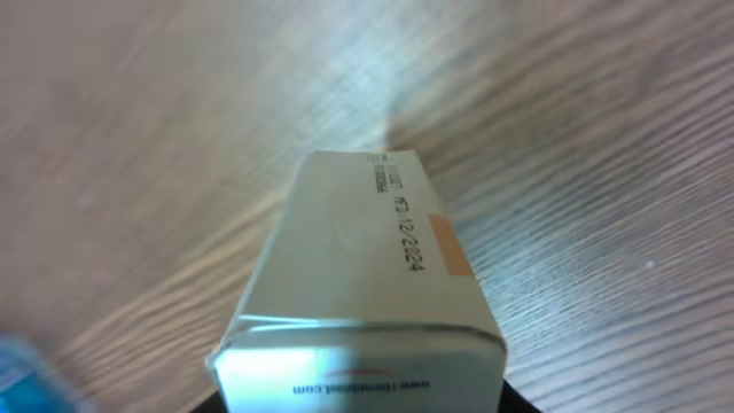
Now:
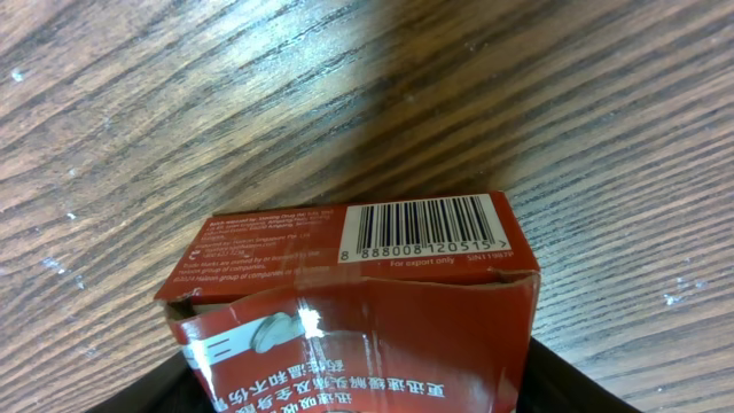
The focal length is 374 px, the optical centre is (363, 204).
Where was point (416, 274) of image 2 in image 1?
moved
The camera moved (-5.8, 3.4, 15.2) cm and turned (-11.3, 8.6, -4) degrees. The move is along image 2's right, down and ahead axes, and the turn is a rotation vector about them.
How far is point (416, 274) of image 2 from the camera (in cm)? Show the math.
Match in image 1: it moved, so can't triangulate
Estimated depth ≈ 6.2 cm
